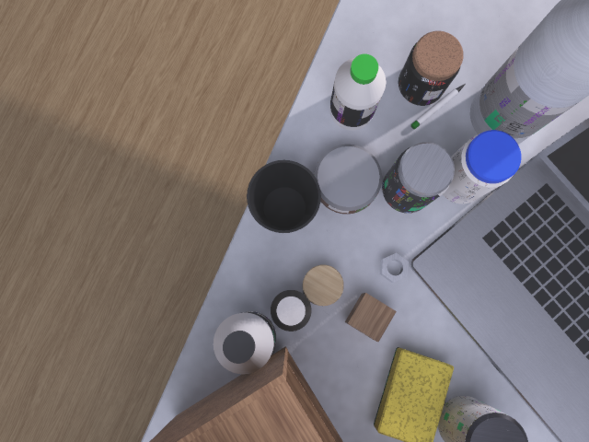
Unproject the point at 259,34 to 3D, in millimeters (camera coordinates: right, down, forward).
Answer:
(-90, -488, 1539)

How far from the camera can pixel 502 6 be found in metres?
0.80

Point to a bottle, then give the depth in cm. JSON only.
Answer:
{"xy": [245, 342], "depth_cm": 55.3}

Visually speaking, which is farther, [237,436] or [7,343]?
[7,343]

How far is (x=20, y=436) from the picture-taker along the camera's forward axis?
4.576 ft

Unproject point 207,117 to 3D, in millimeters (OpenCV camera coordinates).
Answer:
(-223, -265, 1507)

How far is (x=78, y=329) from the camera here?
4.693 feet

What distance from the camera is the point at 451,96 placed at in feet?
2.53

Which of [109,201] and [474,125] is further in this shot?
[109,201]

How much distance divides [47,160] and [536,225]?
1.20m

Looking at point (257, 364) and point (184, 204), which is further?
point (184, 204)

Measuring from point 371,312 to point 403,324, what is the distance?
64mm

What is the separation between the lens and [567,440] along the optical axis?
0.71 metres

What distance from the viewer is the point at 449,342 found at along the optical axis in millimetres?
736

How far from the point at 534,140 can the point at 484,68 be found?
4.57 inches

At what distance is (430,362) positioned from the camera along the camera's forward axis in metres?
0.70

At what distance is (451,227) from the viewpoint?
745 mm

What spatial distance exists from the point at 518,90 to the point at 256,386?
413 millimetres
